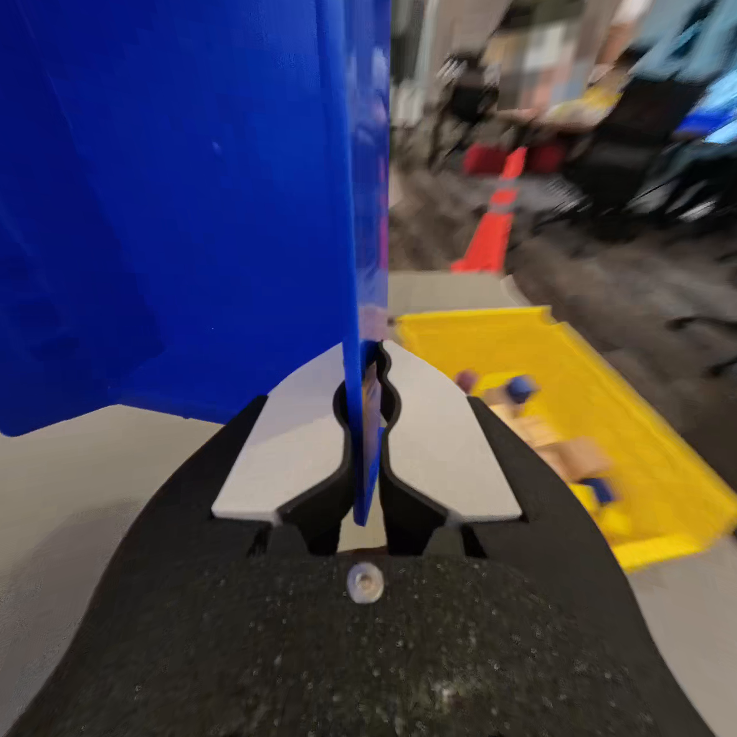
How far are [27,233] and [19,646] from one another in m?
0.307

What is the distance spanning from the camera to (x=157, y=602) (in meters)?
0.050

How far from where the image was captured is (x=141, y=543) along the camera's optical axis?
0.058 m

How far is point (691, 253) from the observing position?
255.4 cm

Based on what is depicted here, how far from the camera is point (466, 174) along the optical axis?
3.825 m

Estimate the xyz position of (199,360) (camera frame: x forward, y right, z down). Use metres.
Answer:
(0.223, -0.122, -0.006)

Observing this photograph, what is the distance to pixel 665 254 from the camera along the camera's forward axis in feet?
8.222

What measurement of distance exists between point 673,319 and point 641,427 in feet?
6.915

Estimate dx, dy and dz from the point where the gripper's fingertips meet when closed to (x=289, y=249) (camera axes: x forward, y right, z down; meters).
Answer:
(0.030, -0.043, -0.057)

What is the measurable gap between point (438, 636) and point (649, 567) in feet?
1.334

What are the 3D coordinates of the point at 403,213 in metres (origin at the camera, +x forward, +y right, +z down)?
(2.751, 0.309, -1.375)

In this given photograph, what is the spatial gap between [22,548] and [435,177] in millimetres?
4287

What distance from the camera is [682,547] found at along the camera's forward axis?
0.273 meters

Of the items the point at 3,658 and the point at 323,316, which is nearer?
the point at 323,316

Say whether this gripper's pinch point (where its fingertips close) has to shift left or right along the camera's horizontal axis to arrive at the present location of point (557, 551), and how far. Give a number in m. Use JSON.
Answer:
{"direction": "right", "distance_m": 0.036}

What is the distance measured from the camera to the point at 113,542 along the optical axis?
11.42 inches

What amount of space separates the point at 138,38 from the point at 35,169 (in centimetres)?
9.0

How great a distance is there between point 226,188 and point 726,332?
2693mm

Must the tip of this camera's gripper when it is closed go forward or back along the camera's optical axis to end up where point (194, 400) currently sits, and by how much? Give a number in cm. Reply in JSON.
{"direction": "forward", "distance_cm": 5.6}

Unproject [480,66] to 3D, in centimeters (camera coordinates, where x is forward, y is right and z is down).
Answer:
(339.9, 123.4, -331.4)

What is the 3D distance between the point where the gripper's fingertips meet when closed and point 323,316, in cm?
5.1

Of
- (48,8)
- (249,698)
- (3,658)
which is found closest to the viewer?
(249,698)

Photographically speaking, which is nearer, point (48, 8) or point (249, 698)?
point (249, 698)

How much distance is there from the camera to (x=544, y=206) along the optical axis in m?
3.136

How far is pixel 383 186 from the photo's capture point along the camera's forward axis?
11.5cm

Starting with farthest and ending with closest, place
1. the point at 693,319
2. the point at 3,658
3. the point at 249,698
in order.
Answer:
the point at 693,319 > the point at 3,658 > the point at 249,698

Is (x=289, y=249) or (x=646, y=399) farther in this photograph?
(x=646, y=399)
